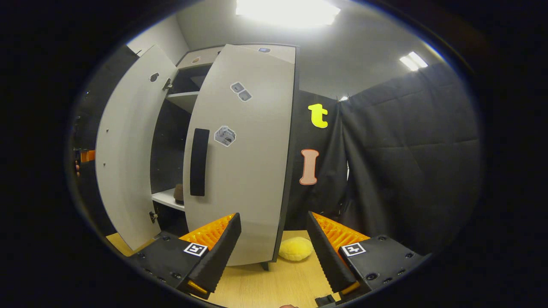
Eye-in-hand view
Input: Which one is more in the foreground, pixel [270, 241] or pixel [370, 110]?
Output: Pixel [270, 241].
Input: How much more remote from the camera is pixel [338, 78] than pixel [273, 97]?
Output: 71.1 cm.
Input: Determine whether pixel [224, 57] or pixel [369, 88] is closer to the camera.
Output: Pixel [224, 57].
